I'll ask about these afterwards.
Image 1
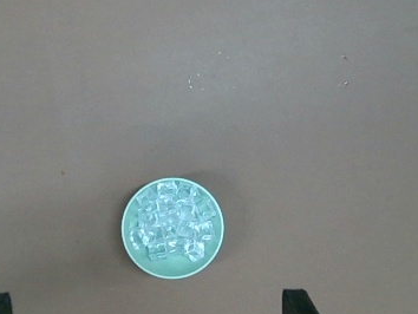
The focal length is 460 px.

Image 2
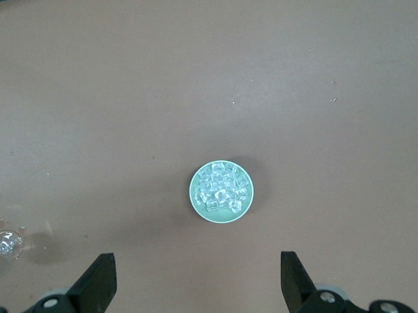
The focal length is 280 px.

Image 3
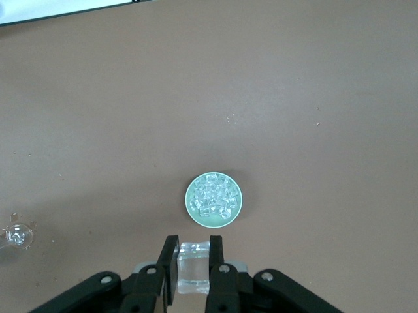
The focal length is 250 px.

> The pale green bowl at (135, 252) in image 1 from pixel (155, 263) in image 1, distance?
3.3 centimeters
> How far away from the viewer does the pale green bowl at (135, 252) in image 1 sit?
60.8 centimeters
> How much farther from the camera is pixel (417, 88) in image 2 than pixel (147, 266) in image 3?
47.1 centimeters
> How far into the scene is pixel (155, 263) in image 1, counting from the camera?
61.8 centimeters
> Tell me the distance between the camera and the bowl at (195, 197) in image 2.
60.2 centimeters
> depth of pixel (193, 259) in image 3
17.1 centimeters
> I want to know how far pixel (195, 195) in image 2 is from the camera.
60.2 centimeters
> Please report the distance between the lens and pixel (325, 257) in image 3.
65.2 centimeters
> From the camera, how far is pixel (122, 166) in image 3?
64.5 centimeters
